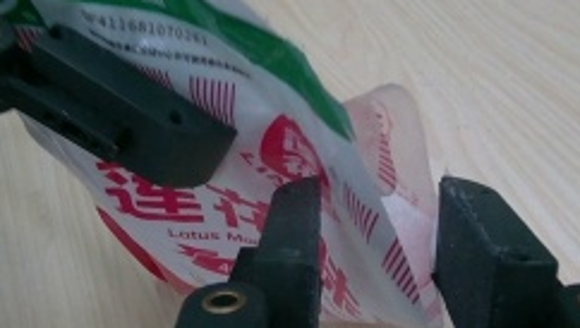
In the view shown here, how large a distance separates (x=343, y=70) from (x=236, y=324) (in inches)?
10.75

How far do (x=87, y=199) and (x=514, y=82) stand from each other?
25.1 centimetres

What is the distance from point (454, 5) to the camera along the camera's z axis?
346mm

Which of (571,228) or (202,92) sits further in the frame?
(571,228)

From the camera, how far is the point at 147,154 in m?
0.119

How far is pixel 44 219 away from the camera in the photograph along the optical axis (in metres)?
0.284

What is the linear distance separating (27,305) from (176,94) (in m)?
0.187

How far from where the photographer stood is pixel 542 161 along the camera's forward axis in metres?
0.267

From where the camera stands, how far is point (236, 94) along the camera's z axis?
12.0 cm

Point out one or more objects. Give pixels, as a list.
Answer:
- pouch [355,197]

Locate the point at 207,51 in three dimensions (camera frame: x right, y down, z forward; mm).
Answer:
(-17, -24, 114)

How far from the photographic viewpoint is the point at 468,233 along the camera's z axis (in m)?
0.084

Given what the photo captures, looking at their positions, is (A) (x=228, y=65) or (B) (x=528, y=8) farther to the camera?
(B) (x=528, y=8)

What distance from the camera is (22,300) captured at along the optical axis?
25.8cm

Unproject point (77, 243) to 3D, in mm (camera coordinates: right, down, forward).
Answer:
(-107, 41, 273)

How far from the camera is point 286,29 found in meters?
0.350

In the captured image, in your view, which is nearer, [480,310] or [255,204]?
[480,310]

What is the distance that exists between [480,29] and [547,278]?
292mm
